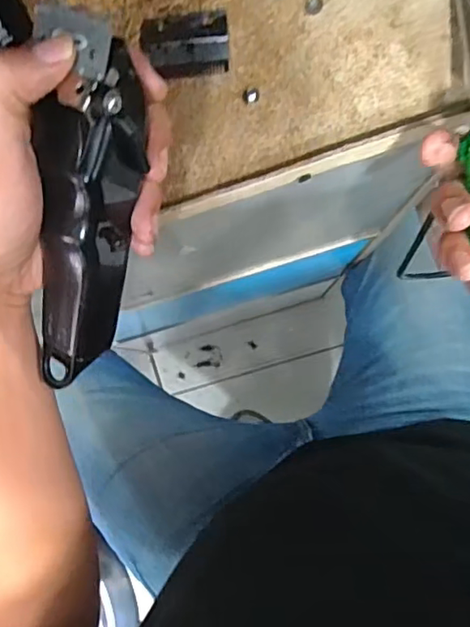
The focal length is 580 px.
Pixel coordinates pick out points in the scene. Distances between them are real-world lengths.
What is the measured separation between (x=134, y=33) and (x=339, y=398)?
0.45m

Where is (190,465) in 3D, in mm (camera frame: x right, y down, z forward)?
(-47, 161, 596)

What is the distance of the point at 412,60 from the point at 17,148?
20.9cm

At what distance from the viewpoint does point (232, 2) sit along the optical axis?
32.9 cm

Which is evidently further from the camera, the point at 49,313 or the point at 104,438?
the point at 104,438

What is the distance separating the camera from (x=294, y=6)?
0.33 m

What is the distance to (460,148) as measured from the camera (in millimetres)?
293

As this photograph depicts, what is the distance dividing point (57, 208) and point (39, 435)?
13.9 centimetres

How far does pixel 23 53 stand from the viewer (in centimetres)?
22.6

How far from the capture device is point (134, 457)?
615 millimetres

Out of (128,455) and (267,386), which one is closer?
(128,455)

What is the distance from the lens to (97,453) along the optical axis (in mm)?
625

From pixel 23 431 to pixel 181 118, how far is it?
19.6 cm

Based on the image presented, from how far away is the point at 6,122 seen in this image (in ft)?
0.74

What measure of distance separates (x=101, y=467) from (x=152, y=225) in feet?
1.36

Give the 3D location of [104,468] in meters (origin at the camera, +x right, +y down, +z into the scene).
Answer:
(-0.144, 0.171, 0.620)

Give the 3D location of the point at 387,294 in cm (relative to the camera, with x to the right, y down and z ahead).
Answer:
(18.3, -2.1, 71.8)

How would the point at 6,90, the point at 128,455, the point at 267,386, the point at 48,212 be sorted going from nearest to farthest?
the point at 6,90
the point at 48,212
the point at 128,455
the point at 267,386

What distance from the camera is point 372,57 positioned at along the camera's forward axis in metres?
0.32

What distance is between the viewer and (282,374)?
1788 millimetres

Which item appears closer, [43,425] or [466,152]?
[466,152]

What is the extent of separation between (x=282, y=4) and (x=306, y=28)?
1.9 cm

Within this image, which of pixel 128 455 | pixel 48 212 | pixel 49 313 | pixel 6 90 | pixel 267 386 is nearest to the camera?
pixel 6 90
